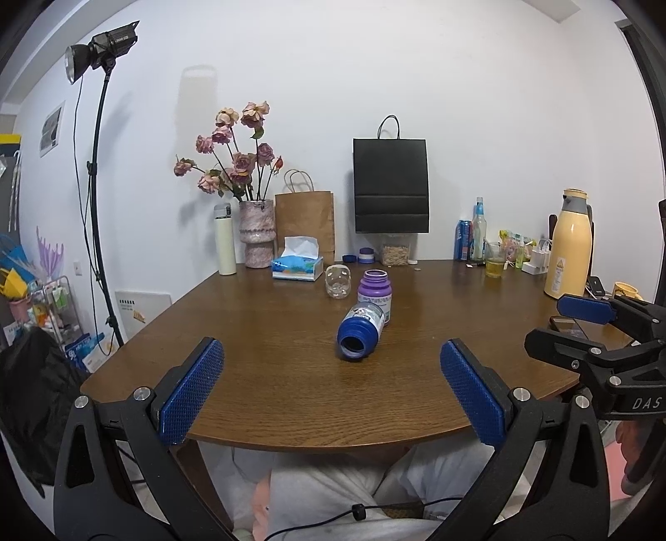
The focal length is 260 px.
Input: Let me know the depth of the spot at (361, 213). (in centimetres)
Output: About 83.0 centimeters
Input: Report the depth value at the spot at (140, 393). (in centimetres)
Output: About 6.2 centimeters
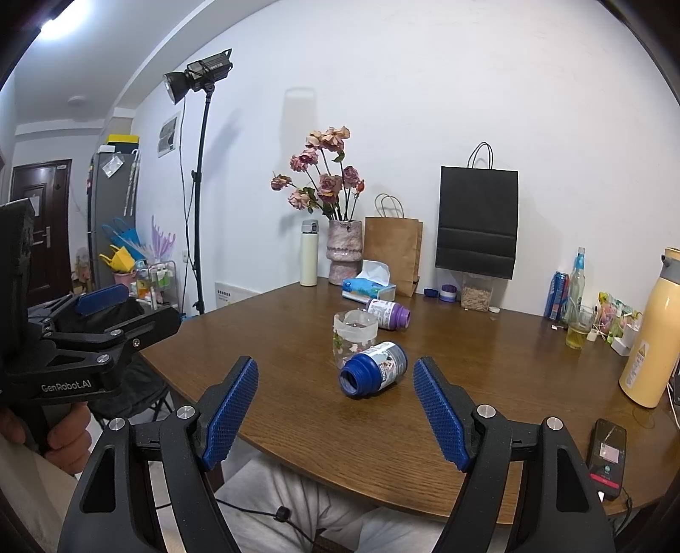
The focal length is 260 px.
Input: Let me know the depth of the spot at (321, 170). (in centimetres)
Output: About 100.5 centimeters
Input: Report the depth value at the spot at (242, 175). (in centimetres)
Output: About 123.6 centimeters
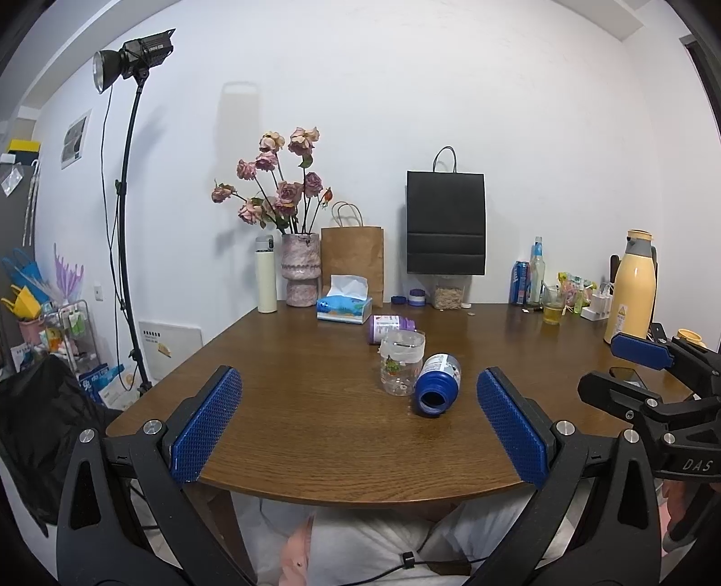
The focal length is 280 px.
Input: Let me know the depth of the spot at (589, 218). (in centimetres)
Output: About 87.4 centimeters
Input: Report the depth value at the spot at (398, 175). (in centimetres)
Output: About 89.7 centimeters
